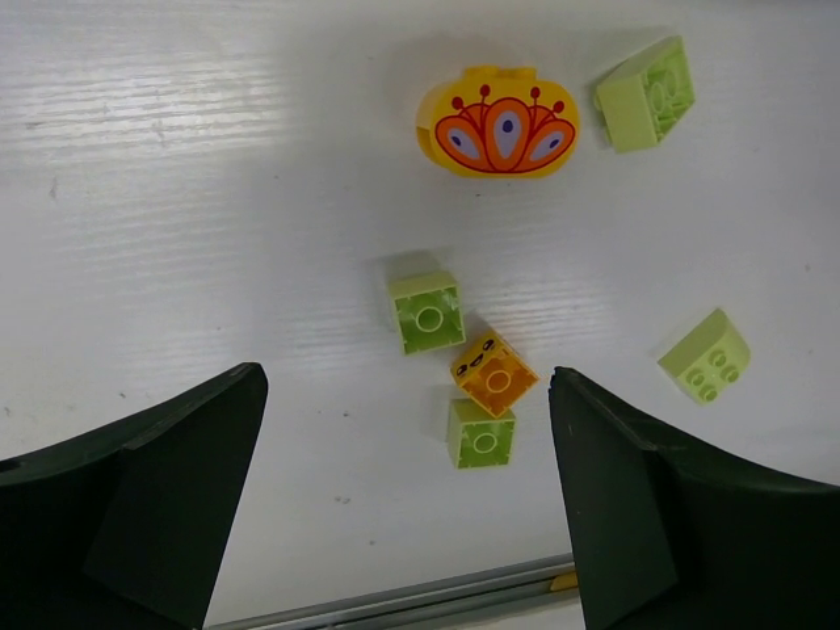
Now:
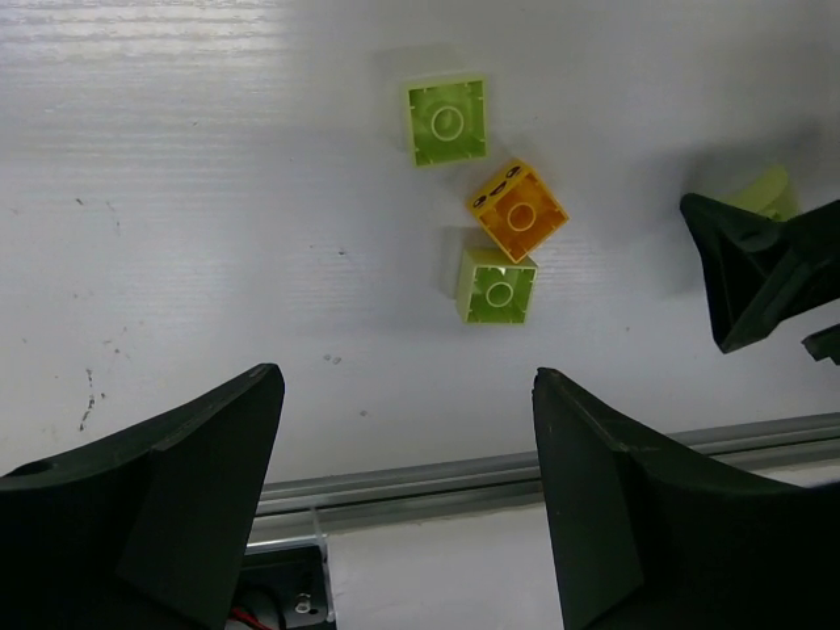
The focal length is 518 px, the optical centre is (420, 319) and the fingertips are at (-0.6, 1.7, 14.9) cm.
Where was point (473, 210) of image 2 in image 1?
[456, 378]
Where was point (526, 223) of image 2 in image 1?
[503, 386]
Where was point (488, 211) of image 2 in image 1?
[469, 381]
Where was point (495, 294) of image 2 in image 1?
[481, 443]
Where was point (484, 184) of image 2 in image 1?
[465, 352]
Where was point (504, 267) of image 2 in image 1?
[487, 422]
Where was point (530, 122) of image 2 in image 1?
[501, 299]
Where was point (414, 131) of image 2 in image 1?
[401, 328]
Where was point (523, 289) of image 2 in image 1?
[505, 437]
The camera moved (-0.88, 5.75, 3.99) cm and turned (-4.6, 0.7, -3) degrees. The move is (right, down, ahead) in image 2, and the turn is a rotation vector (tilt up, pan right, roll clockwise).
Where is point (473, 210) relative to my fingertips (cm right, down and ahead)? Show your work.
Match in image 1: (456, 378)
Lens distortion: small
Corrected for the turn = (456, 378) rotated by (4.6, -0.7, 3) degrees = (447, 338)
Shift in y = 338 - 210 = 128 px
Pixels from centre = 338 - 319 = 19 px
Depth = (focal length * move down - pixels from centre * move ahead) / shift = (518 * 5.75 - 19 * 3.99) / 128 = (2978.5 - 75.81) / 128 = 2902.69 / 128 = 22.7 cm
Right of the camera = (x - centre x) * depth / focal length = (473 - 420) * 22.7 / 518 = 2.3 cm
Down from the camera = (y - centre y) * depth / focal length = (210 - 319) * 22.7 / 518 = -4.8 cm
Offset = (right, down, depth) - fingertips = (2.3, -4.8, 22.7) - (-0.6, 1.7, 14.9) = (2.9, -6.5, 7.8) cm
Is that point where the fingertips would close? no
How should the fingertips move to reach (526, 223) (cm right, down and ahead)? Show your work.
Match in image 1: (503, 386)
Lens distortion: small
Corrected for the turn = (503, 386) rotated by (4.6, -0.7, 3) degrees = (493, 348)
Shift in y = 348 - 223 = 125 px
Pixels from centre = 348 - 319 = 29 px
Depth = (focal length * move down - pixels from centre * move ahead) / shift = (518 * 5.75 - 29 * 3.99) / 125 = (2978.5 - 115.71) / 125 = 2862.79 / 125 = 22.9 cm
Right of the camera = (x - centre x) * depth / focal length = (526 - 420) * 22.9 / 518 = 4.7 cm
Down from the camera = (y - centre y) * depth / focal length = (223 - 319) * 22.9 / 518 = -4.2 cm
Offset = (right, down, depth) - fingertips = (4.7, -4.2, 22.9) - (-0.6, 1.7, 14.9) = (5.3, -5.9, 8.0) cm
Is that point where the fingertips would close? no
